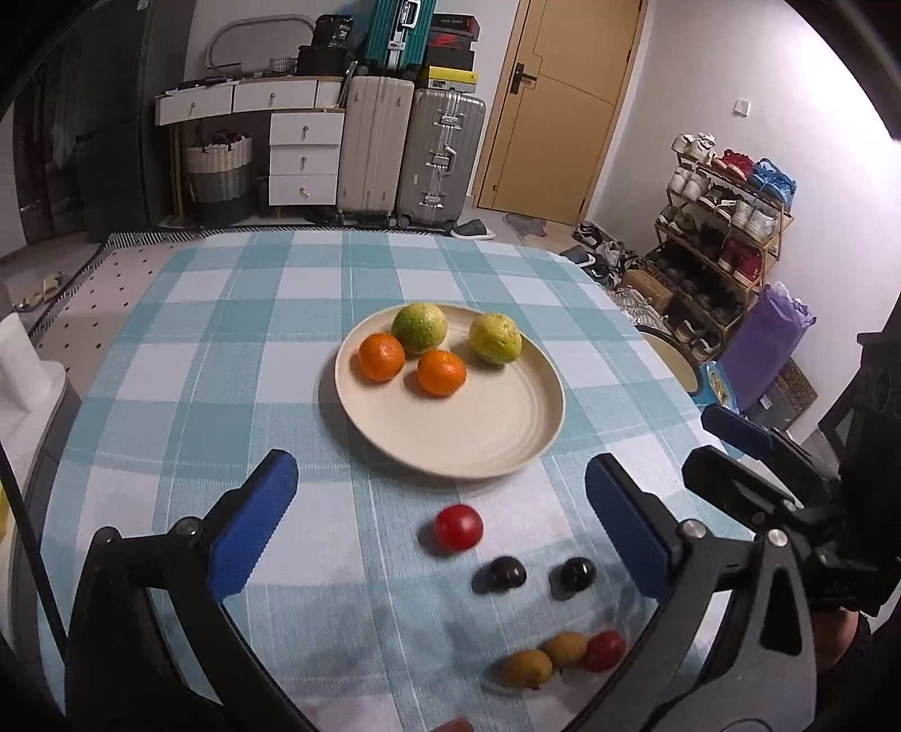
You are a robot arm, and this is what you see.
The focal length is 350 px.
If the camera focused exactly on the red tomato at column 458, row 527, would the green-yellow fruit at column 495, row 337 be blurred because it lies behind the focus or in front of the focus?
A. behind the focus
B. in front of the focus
A.
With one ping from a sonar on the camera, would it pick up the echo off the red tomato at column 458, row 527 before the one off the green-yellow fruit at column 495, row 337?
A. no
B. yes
B.
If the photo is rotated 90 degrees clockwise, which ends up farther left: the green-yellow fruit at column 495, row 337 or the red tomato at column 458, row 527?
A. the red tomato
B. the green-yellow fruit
A.
